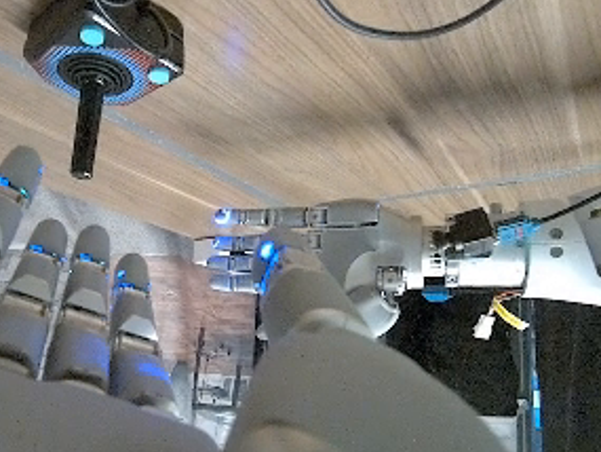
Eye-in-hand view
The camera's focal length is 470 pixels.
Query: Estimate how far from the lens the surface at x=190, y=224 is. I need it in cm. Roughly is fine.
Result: 85 centimeters.
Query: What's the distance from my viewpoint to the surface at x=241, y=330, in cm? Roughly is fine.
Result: 115 centimeters.
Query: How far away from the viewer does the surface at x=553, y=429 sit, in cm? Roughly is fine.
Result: 172 centimeters.
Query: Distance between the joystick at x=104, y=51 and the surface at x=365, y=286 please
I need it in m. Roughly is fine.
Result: 0.30 meters.
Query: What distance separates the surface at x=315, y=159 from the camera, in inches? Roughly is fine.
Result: 23 inches.
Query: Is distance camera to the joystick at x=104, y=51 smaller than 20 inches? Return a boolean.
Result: True
